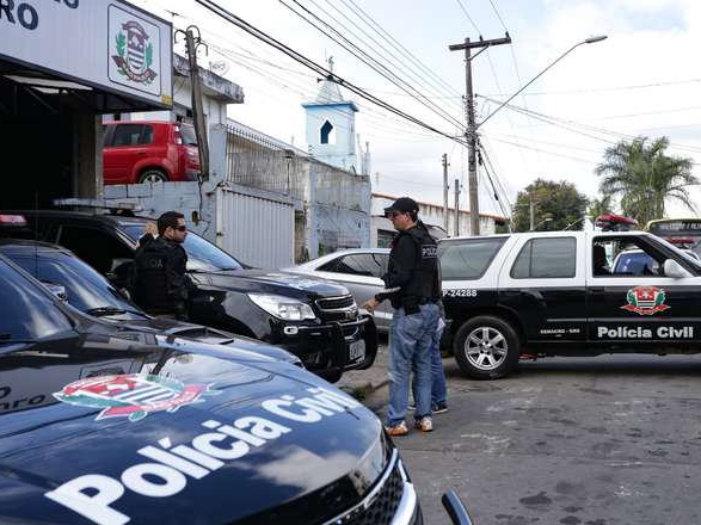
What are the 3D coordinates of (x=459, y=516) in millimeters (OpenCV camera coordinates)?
(338, 789, 2256)

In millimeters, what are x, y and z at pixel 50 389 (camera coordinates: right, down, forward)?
(-826, 350, 1981)

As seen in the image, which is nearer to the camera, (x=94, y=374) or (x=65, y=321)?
(x=94, y=374)

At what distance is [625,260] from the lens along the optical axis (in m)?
11.5

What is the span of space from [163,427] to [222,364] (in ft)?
2.30

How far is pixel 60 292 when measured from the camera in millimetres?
3665

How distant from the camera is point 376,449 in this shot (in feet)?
7.00

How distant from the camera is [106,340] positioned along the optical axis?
2664 millimetres

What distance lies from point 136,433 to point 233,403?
1.10 feet

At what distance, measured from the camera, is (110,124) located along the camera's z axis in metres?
15.1

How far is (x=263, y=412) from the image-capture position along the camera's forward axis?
1.95 m

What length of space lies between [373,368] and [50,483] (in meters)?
8.00

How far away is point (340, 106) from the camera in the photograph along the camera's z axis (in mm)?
32060

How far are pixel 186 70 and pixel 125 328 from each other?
1853 cm

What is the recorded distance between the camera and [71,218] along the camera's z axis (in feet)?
22.6

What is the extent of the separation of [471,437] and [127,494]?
14.9 feet

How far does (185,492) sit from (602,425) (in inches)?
201

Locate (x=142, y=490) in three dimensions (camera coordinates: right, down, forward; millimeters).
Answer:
(-427, 470, 1482)

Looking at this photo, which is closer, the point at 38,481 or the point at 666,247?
the point at 38,481

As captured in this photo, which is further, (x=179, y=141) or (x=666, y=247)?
(x=179, y=141)

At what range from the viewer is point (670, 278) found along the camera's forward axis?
808cm

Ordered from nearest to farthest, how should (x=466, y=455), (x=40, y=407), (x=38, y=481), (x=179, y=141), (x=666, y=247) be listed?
1. (x=38, y=481)
2. (x=40, y=407)
3. (x=466, y=455)
4. (x=666, y=247)
5. (x=179, y=141)

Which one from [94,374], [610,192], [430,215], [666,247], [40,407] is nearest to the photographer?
[40,407]
